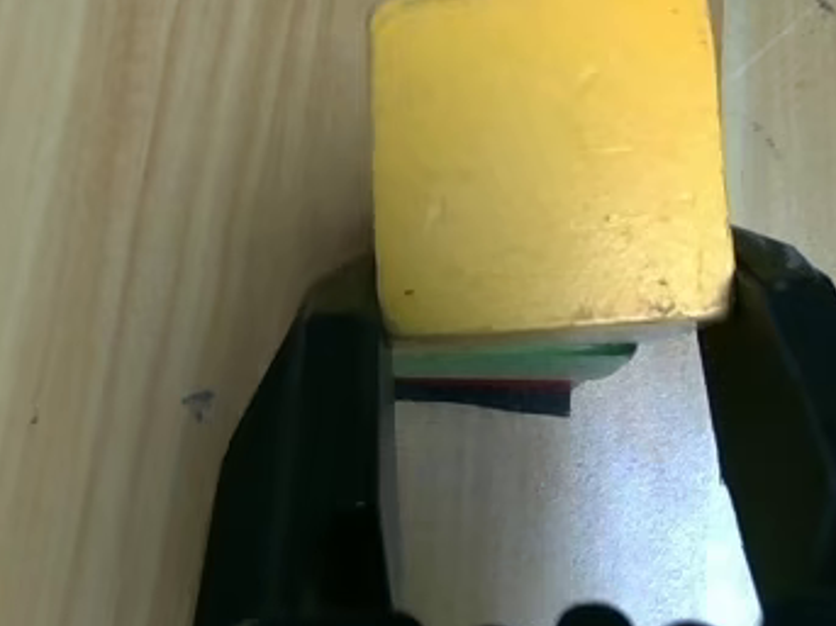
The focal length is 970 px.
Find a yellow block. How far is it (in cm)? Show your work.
Location: (547, 166)
Opposite edges: (373, 177), (720, 151)
Apparent span = √((720 − 373)² + (177 − 151)²) = 348 px
True span ≈ 3.9 cm
Distance from the camera = focal length × true span / apparent span = 970 × 3.9 / 348 = 10.9 cm
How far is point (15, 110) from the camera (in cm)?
24.6
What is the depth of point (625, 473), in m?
0.216
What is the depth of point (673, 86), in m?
0.110
